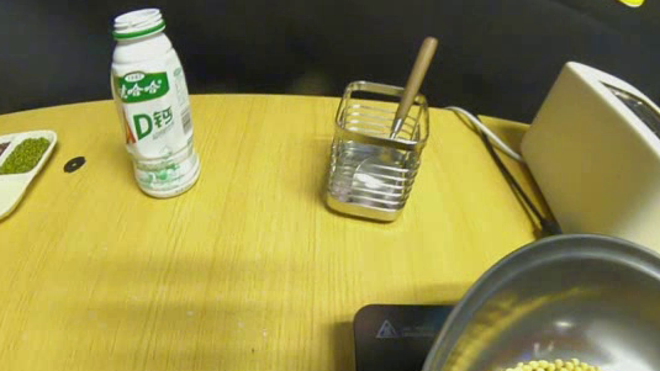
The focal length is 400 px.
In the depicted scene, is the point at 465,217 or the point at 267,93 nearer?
the point at 465,217

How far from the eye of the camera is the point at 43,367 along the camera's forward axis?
21.2cm

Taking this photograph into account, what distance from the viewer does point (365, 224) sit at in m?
0.363

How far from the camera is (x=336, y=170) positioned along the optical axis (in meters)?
0.352

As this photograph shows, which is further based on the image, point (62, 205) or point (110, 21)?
point (110, 21)

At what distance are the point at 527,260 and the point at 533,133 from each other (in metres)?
0.339

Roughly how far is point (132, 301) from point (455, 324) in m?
0.248

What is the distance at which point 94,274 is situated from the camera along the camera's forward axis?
28.8 cm

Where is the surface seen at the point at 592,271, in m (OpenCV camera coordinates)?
(0.161, 0.050, 0.198)

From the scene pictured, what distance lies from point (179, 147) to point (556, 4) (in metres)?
0.626

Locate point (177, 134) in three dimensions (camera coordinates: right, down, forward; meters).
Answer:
(-0.133, -0.056, 0.330)

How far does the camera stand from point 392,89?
1.294ft

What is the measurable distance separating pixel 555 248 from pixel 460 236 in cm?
17.4

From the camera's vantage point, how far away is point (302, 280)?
0.306 metres

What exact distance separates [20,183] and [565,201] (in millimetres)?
595

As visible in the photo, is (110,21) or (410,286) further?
(110,21)

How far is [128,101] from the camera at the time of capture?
0.286 m

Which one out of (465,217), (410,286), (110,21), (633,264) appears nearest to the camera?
(633,264)

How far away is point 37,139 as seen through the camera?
41.0cm

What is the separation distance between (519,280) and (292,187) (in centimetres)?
25.5

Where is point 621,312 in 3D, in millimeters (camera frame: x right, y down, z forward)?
(197, 83, 200)

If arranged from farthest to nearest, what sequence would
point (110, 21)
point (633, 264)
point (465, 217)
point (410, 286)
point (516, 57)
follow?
1. point (516, 57)
2. point (110, 21)
3. point (465, 217)
4. point (410, 286)
5. point (633, 264)

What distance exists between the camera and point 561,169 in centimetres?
38.5
